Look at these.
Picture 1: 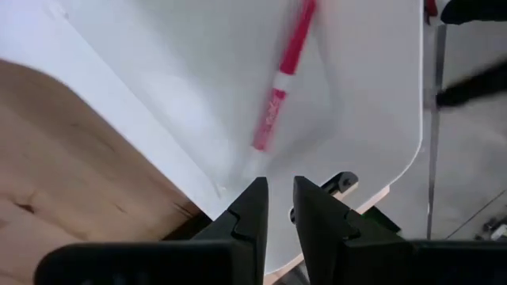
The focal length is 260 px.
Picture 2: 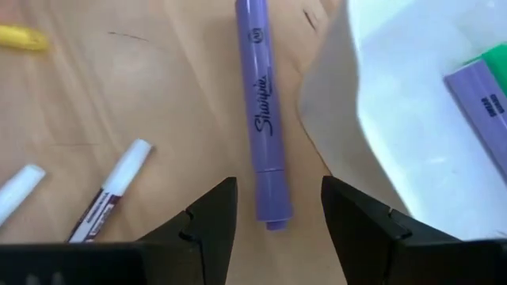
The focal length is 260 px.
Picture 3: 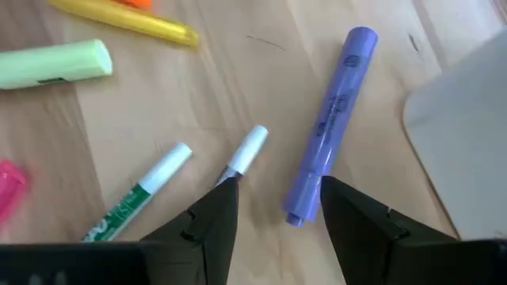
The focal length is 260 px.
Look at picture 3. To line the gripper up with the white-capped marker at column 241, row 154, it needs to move 2.0 cm to the left.
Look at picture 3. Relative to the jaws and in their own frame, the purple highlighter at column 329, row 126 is 2.9 cm to the right, 1.4 cm up and 4.1 cm forward.
